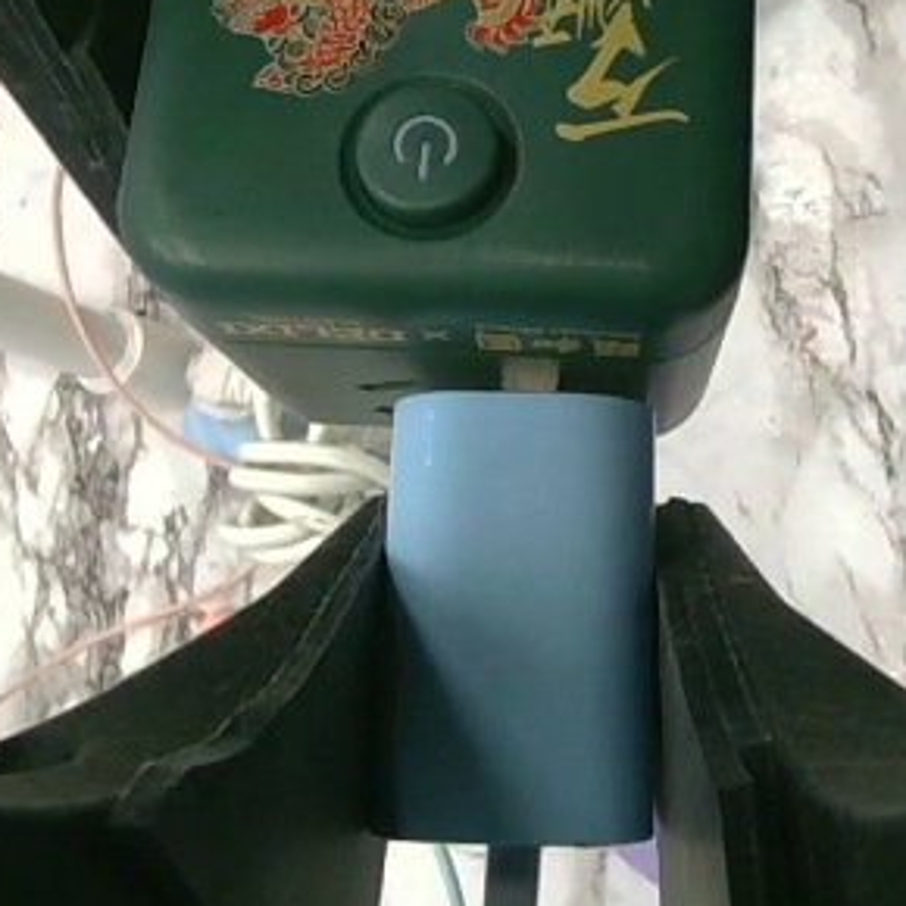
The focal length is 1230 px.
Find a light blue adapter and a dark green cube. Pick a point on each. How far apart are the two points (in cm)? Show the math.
Light blue adapter: pixel (517, 617), depth ≈ 11.2 cm
Dark green cube: pixel (429, 23), depth ≈ 10.8 cm
Offset across the image ≈ 5.4 cm
Depth offset = 11.2 - 10.8 = 0.4 cm
Total distance = √(offset across the image² + depth offset²) = √(5.4² + 0.4²) = 5.4 cm
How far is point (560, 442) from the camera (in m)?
0.12
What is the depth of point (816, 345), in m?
0.42
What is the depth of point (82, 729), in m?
0.08
